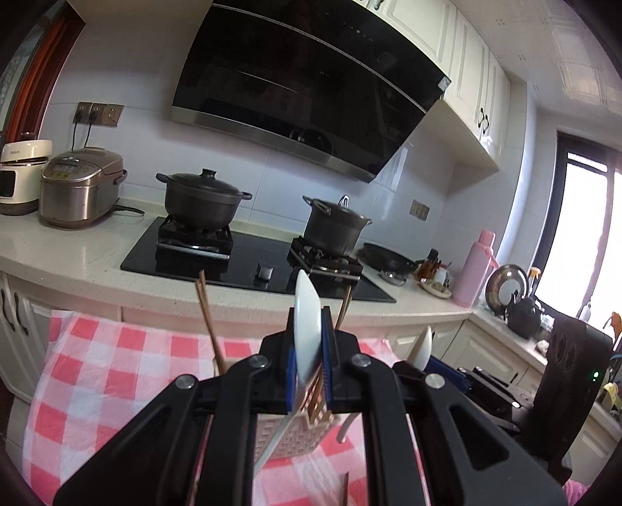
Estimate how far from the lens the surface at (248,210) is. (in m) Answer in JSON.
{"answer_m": 0.993}

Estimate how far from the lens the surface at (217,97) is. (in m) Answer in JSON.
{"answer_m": 0.637}

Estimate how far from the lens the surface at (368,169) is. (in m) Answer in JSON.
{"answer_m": 1.005}

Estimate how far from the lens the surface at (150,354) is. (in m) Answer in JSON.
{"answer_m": 0.345}

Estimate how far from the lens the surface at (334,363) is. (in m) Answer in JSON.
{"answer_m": 0.081}

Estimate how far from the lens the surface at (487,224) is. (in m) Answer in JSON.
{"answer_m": 1.152}

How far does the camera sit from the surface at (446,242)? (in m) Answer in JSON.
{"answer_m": 1.421}

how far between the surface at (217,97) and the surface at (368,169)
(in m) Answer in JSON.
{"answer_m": 0.695}

